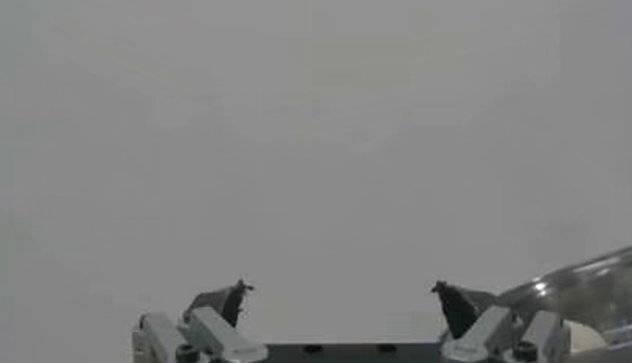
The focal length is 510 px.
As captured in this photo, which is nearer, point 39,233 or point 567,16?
point 39,233

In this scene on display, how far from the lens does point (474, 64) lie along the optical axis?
0.74 meters

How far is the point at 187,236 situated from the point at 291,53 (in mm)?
285

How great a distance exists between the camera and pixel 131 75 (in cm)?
67.6

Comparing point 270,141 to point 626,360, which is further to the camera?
point 270,141

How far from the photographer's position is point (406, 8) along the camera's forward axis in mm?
742

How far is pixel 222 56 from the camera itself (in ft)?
2.28

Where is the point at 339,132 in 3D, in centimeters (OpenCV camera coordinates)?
(3.2, -6.7, 70.1)

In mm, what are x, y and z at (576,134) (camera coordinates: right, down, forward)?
(384, -70, 748)

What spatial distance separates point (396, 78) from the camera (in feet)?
2.38

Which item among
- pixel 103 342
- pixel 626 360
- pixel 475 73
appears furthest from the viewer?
pixel 475 73

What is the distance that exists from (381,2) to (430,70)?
0.12 m

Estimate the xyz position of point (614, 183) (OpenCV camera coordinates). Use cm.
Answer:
(43.5, 0.3, 74.1)

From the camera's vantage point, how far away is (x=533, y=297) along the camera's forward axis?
1.687ft

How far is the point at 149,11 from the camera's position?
2.264 feet

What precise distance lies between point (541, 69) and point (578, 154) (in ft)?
0.45

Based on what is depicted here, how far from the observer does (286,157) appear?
0.69 meters

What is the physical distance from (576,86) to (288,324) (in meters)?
0.55

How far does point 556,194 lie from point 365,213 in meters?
0.28

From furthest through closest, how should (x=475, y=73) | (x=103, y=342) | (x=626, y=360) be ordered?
(x=475, y=73) → (x=103, y=342) → (x=626, y=360)

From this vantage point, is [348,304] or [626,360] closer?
[626,360]

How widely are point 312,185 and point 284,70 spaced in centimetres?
16.4

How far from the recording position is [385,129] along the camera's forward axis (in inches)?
28.01
